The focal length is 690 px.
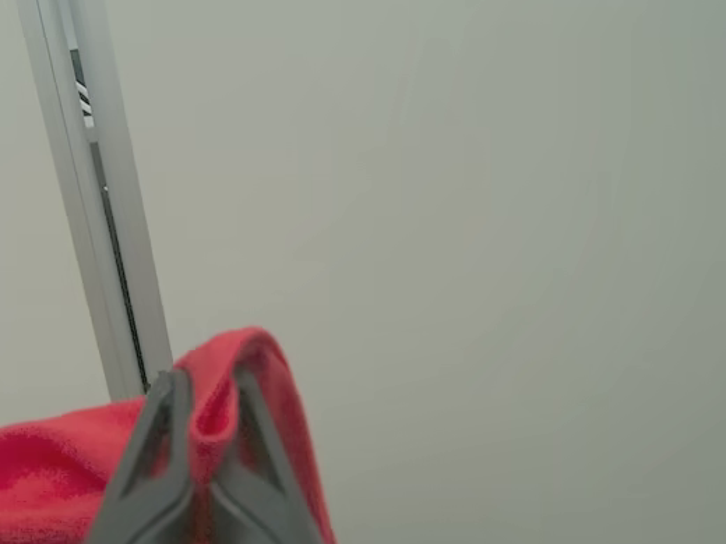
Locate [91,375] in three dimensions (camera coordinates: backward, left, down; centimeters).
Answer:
(-66.7, 27.5, 10.9)

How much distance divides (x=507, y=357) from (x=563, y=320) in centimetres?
6.4

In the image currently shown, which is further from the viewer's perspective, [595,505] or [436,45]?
[595,505]

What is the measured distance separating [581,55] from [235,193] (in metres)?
0.337

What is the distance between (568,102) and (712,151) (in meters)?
0.143

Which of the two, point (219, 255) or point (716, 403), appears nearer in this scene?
point (219, 255)

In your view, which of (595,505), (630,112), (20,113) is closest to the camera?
(20,113)

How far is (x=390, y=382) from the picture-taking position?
2.381 ft

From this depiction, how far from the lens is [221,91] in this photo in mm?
636

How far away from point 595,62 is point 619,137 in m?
0.073

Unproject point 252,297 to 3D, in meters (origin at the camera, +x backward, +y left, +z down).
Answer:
(-0.685, 0.110, 0.027)

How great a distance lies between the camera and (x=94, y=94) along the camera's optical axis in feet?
2.016

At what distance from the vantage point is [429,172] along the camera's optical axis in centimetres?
68.4

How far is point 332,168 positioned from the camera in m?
0.669

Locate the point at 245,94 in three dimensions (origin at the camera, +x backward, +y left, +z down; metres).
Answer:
(-0.640, 0.109, -0.167)

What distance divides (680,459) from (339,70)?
0.529 meters

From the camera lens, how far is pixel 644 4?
0.680 meters

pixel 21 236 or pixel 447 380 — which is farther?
pixel 447 380

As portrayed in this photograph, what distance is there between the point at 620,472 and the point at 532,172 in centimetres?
33.0

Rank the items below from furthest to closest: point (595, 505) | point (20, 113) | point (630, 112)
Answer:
1. point (595, 505)
2. point (630, 112)
3. point (20, 113)

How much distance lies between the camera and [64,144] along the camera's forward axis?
2.024 ft

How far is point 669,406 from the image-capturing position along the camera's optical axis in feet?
2.554

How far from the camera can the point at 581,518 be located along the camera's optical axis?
2.599 ft
